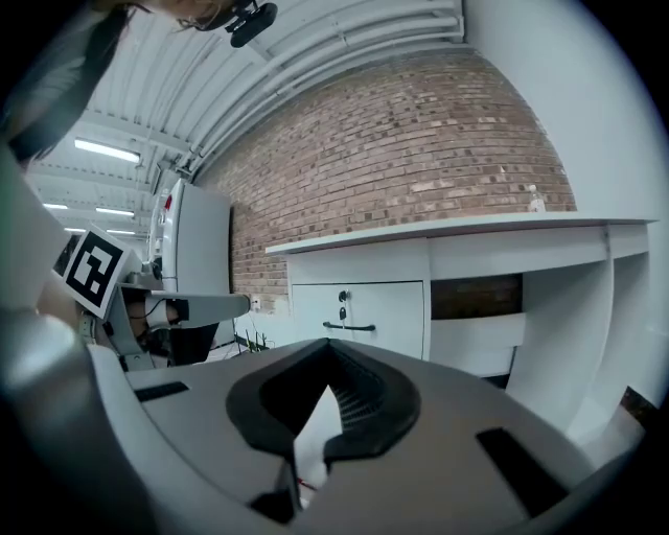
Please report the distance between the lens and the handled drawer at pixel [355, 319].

31.4 cm

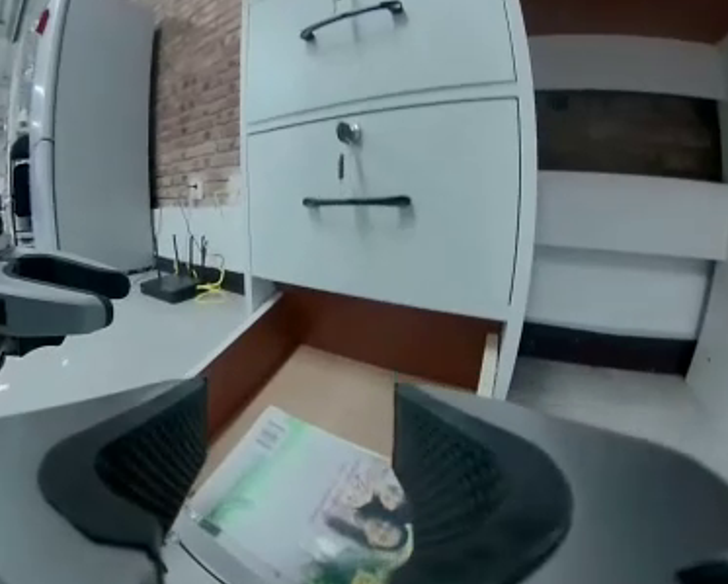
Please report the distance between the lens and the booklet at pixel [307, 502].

26.3 cm

